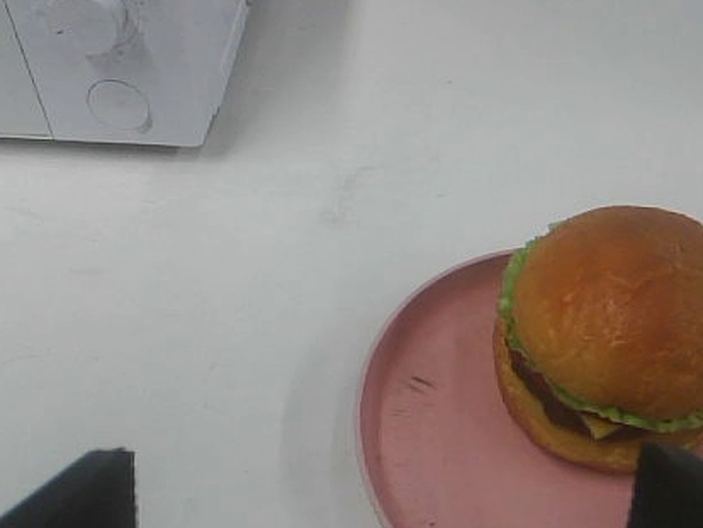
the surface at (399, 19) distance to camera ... 62.8cm
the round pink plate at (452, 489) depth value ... 37.3cm
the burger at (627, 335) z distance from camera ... 30.8cm
